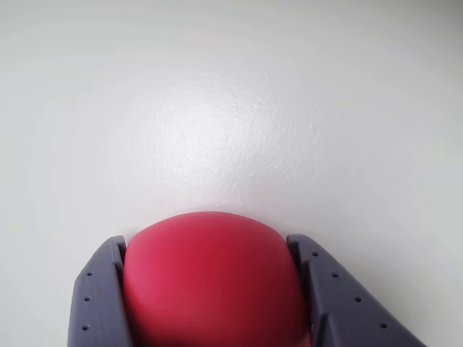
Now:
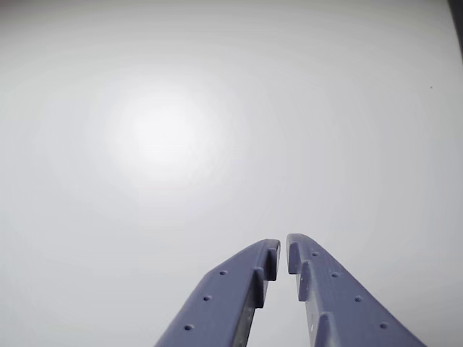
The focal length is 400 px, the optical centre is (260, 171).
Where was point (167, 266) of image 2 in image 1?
out of view
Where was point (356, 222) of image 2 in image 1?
out of view
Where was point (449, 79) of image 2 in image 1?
out of view
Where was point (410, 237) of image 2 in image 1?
out of view
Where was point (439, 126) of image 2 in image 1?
out of view
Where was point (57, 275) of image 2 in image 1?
out of view
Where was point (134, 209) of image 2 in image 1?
out of view
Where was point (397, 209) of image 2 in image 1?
out of view
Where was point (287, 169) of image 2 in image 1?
out of view
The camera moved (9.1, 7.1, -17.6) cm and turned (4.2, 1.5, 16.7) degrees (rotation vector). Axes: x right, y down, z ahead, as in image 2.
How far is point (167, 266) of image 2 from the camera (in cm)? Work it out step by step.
Same point in image 1: out of view, so can't triangulate
Depth by eye ≈ 28.1 cm
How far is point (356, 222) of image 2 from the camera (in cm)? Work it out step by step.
Same point in image 1: out of view, so can't triangulate
Depth by eye ≈ 29.0 cm
